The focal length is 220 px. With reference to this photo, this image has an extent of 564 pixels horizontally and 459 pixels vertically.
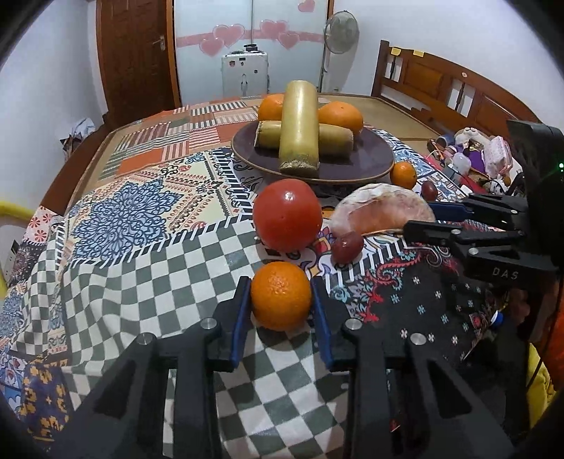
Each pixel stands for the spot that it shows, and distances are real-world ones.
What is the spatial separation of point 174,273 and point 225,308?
0.08m

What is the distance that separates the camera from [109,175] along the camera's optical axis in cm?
56.7

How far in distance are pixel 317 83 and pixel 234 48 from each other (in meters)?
0.94

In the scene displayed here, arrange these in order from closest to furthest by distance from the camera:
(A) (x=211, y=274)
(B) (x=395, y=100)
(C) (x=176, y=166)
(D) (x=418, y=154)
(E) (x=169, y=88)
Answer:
1. (A) (x=211, y=274)
2. (C) (x=176, y=166)
3. (D) (x=418, y=154)
4. (B) (x=395, y=100)
5. (E) (x=169, y=88)

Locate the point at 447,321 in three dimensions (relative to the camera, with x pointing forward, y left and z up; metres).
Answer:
(0.113, -0.120, -0.067)

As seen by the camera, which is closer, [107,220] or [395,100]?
[107,220]

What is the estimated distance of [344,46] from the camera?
50.47 inches

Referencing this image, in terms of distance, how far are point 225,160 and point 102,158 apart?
837 mm

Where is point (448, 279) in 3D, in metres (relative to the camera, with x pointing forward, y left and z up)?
(0.137, -0.137, -0.042)

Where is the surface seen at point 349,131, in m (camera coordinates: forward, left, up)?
(0.217, -0.075, 0.108)

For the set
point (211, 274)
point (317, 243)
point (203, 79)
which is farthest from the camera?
point (203, 79)

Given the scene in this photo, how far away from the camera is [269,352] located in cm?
11.0

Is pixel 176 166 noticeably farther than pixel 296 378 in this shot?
Yes

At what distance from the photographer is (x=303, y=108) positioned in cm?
18.4

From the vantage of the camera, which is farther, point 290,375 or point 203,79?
point 203,79

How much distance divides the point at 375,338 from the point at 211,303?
0.334 feet

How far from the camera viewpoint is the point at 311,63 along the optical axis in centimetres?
173.6

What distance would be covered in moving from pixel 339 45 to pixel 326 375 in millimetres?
2016

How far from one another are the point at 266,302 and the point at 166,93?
2.71 m

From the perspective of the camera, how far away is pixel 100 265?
140 millimetres

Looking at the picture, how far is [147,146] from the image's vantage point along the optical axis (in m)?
0.69

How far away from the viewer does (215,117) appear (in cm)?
86.6

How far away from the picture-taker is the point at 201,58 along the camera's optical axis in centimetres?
138.2
